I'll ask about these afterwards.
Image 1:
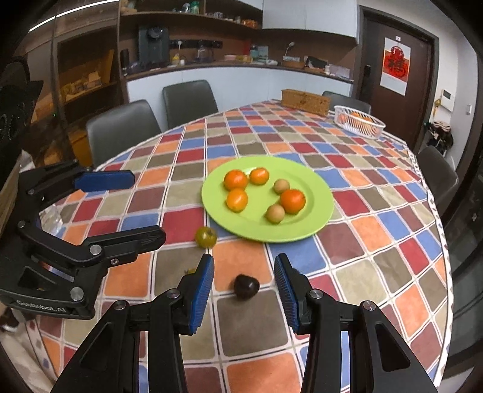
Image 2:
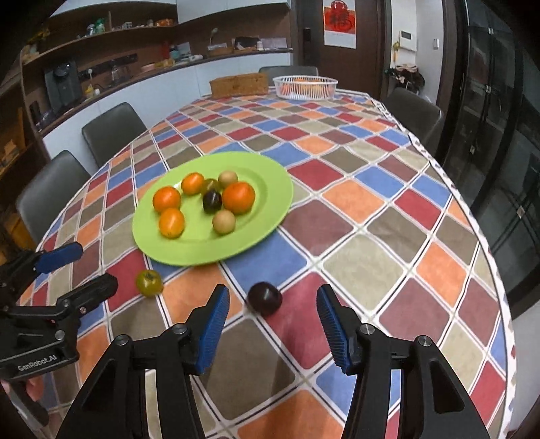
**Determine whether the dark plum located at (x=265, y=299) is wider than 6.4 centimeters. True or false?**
False.

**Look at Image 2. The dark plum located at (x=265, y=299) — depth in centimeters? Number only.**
16

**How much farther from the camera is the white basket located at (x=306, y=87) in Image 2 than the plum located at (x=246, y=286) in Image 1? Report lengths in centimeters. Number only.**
41

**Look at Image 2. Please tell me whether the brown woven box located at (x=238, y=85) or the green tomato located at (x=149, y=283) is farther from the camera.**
brown woven box

